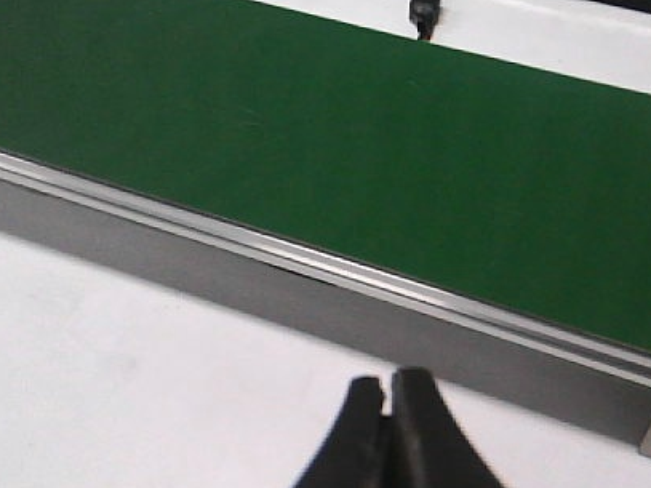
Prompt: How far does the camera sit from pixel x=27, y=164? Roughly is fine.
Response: I'd say 38cm.

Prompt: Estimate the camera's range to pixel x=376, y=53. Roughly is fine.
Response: About 41cm.

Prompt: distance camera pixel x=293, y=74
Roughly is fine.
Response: I'd say 40cm.

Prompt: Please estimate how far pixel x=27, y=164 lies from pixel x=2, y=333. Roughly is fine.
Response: Straight line: 9cm.

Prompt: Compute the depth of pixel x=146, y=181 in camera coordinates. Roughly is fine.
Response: I'd estimate 36cm.

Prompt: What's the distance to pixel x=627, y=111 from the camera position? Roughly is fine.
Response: I'd estimate 37cm.

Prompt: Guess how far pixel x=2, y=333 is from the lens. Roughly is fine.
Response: It's roughly 40cm from the lens.

